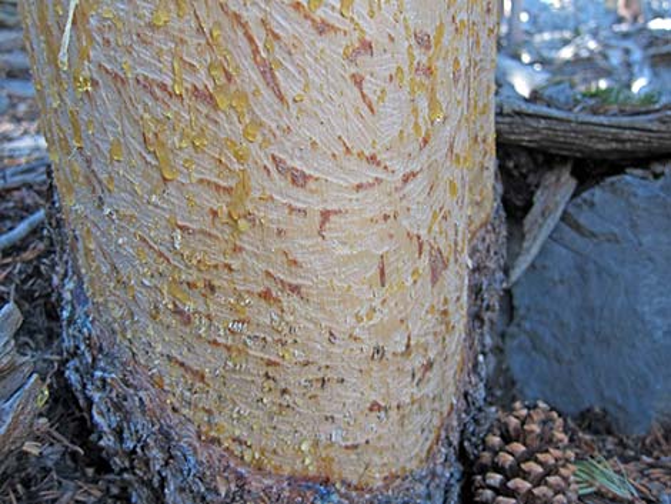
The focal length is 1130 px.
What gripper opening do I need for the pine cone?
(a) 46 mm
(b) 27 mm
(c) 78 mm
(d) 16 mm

(c) 78 mm

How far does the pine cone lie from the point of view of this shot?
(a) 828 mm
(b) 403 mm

(a) 828 mm

